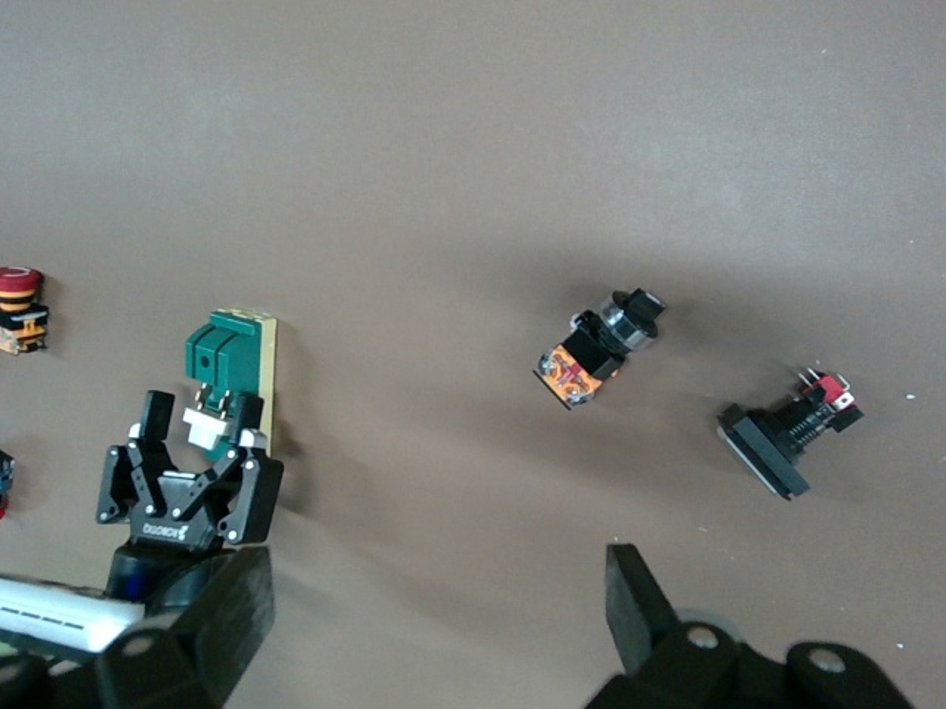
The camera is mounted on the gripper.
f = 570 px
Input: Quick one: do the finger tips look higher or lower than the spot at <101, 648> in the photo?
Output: Higher.
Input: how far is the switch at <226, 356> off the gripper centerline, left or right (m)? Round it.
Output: Left: 0.16 m.
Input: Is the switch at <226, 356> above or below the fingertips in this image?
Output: Above.
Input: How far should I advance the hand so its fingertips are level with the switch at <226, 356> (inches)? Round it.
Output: Roughly 9 in.
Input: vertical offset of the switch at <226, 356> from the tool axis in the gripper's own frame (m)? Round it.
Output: Up: 0.03 m.
